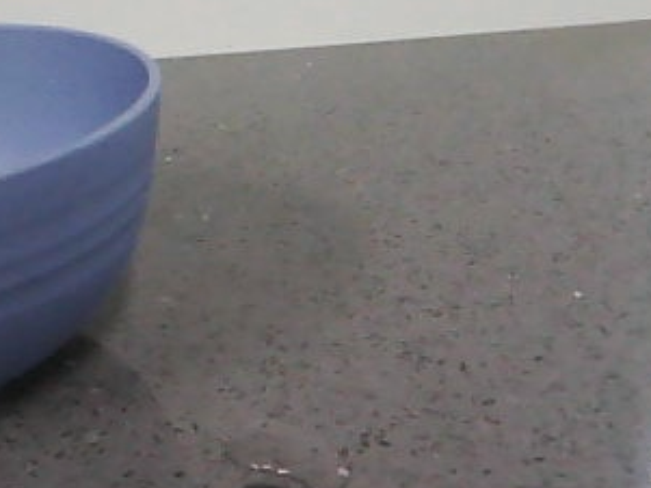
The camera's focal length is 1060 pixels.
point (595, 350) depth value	11.1 inches
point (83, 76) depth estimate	12.0 inches
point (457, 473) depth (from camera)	9.2 inches
